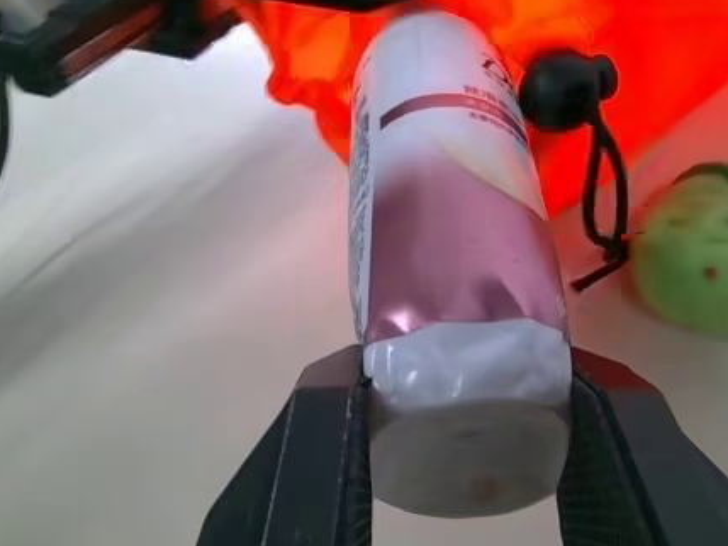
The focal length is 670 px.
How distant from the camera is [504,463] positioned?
0.272 ft

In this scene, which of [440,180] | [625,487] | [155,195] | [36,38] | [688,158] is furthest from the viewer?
[155,195]

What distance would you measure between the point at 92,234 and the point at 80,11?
181 millimetres

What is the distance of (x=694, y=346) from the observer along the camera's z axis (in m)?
0.159

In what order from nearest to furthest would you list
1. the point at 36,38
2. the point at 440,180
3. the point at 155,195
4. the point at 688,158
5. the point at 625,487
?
the point at 625,487 < the point at 440,180 < the point at 36,38 < the point at 688,158 < the point at 155,195

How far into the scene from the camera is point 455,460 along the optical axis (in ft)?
0.272

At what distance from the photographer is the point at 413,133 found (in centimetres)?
11.5

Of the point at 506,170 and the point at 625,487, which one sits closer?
the point at 625,487

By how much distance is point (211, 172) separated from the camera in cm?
32.2

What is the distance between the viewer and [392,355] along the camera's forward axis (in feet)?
0.264

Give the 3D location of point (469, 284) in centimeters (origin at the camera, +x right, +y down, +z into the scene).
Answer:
(1.3, 0.1, 8.4)

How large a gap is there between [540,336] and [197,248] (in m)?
0.221

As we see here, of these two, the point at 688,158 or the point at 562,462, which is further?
the point at 688,158

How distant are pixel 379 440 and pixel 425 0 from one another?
0.385 ft

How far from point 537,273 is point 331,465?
3.9 cm

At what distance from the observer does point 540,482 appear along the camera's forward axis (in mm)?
86

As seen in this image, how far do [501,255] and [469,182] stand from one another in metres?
0.018

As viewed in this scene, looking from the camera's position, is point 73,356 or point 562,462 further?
point 73,356

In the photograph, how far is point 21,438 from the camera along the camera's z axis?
0.235 metres

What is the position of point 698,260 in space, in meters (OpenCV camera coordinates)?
(0.081, -0.003, 0.160)

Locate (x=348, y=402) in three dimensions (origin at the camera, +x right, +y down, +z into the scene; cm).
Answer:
(-0.2, 1.5, 7.7)

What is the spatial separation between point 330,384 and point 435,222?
0.090 ft

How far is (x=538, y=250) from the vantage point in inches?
3.69
